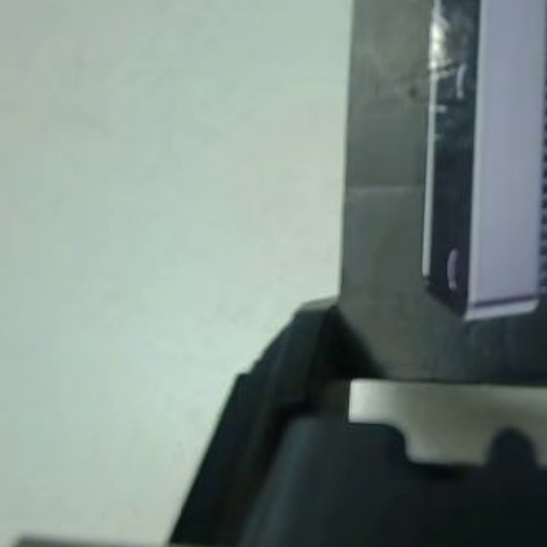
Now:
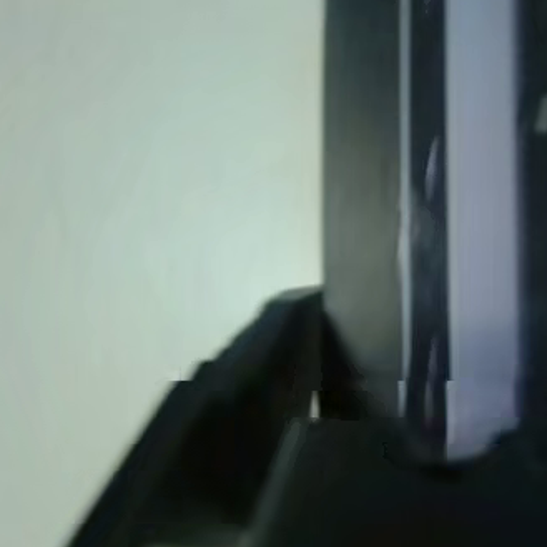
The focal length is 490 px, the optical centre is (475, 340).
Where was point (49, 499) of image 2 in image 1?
[113, 304]
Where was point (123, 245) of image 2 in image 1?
[259, 130]
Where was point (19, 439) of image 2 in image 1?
[102, 253]
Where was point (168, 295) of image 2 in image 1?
[289, 168]
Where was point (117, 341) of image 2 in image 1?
[231, 193]
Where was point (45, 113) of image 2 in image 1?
[218, 40]
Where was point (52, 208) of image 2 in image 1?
[202, 98]
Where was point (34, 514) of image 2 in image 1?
[91, 316]
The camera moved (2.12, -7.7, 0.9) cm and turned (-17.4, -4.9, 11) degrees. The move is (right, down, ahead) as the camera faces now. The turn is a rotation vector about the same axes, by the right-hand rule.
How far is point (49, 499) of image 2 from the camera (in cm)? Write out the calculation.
In image 1: (113, 304)
Lens distortion: too large to triangulate
Depth by eye ≈ 13.1 cm
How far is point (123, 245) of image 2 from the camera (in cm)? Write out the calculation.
In image 1: (259, 130)
Lens distortion: small
Without the rotation = (259, 130) rotated by (17.4, 4.9, -11) degrees = (217, -12)
Disparity in y = -12 - 245 = -257 px
Pixels from centre = -12 - 340 = -352 px
Depth = (focal length * move down - pixels from centre * move ahead) / disparity = (490 * (-7.7) - (-352) * 0.9) / (-257) = (-3773 - (-316.8)) / (-257) = -3456.2 / (-257) = 13.4 cm
